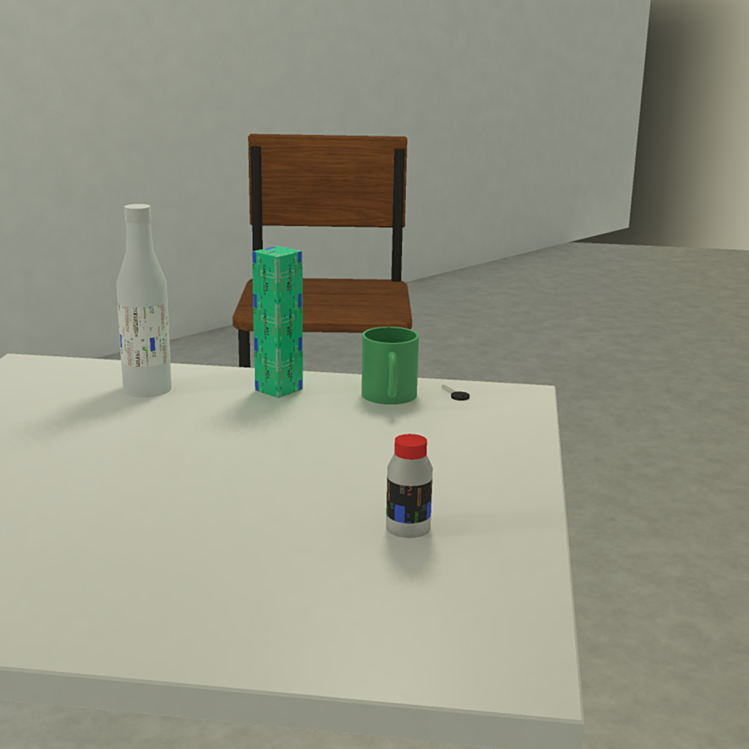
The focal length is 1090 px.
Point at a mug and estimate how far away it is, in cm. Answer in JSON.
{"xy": [389, 365], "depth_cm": 128.6}
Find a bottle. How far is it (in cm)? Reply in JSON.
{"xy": [142, 311], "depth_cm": 130.4}
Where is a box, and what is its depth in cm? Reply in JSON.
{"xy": [278, 320], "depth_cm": 131.3}
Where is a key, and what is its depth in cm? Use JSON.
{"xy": [456, 394], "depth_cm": 136.0}
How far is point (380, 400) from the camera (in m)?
1.333
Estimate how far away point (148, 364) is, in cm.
132.8
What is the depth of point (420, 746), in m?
1.853
